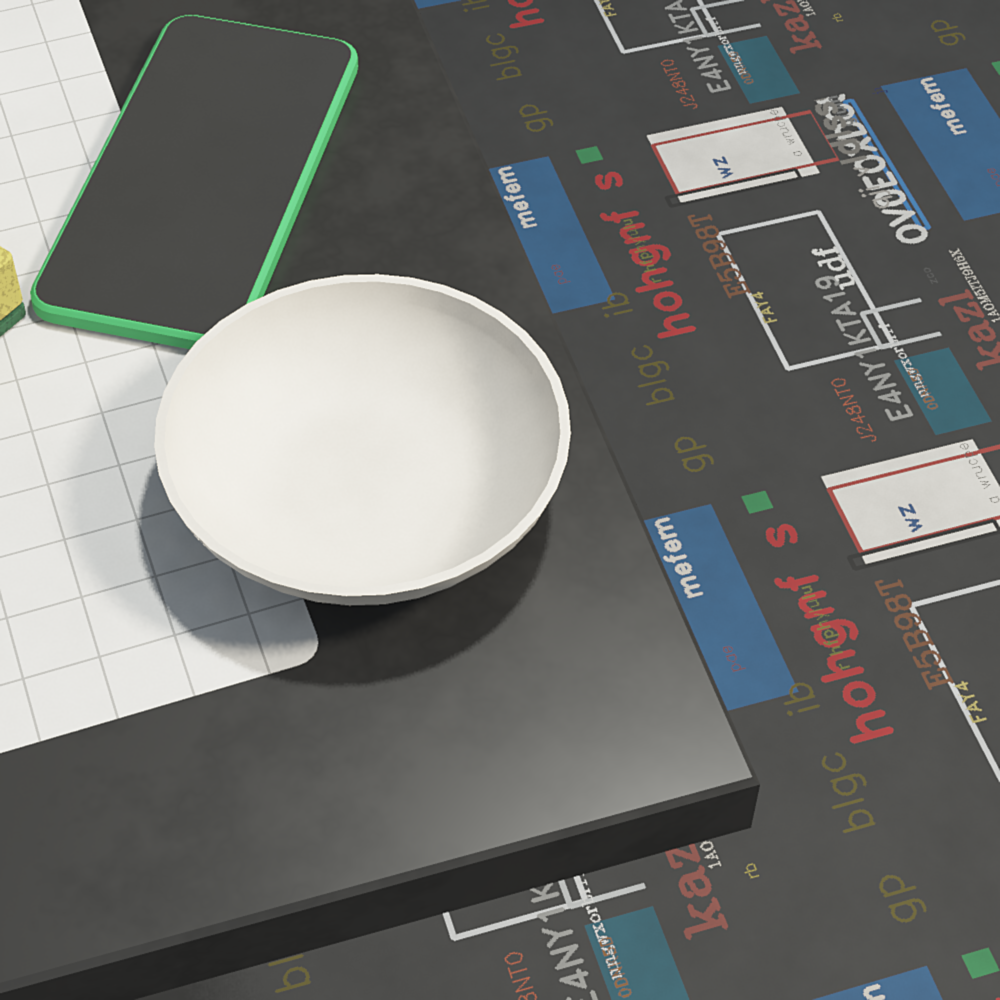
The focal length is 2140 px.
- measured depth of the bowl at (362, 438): 0.688 meters
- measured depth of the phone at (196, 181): 0.753 meters
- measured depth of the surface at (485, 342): 0.690 meters
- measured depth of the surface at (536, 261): 1.765 meters
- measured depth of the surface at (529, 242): 1.778 meters
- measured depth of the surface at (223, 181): 0.753 meters
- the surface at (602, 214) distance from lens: 1.799 meters
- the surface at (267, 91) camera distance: 0.782 meters
